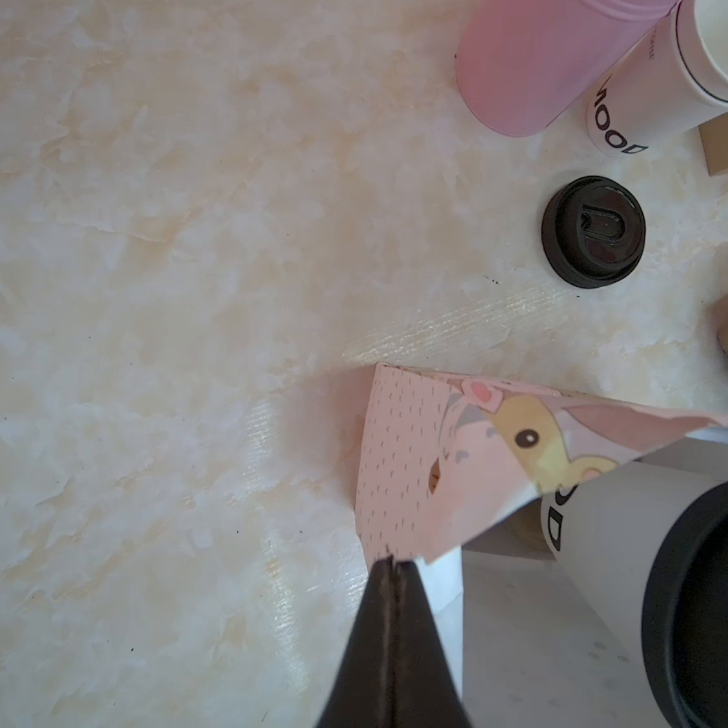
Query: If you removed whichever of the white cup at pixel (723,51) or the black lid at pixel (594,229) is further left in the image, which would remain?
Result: The white cup
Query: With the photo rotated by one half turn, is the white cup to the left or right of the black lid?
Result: Left
